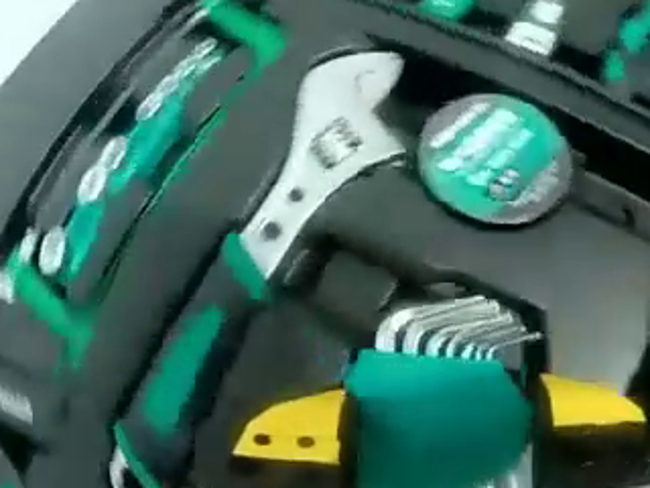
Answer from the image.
Taking depth into account, what's the distance between point <360, 64> and point <244, 468>? (Unit: centimetres) Roughly is fine. Digits only. -> 15
From point <167, 275>, how far is point <250, 285>? (Unit: centimetres) Roughly is fine. Digits only. -> 3
Camera distance of point <559, 391>? (Unit: centimetres) Roughly is fine. Digits only. -> 9
depth of point <244, 468>
(Unit: centimetres) Roughly is fine. Digits only. -> 8
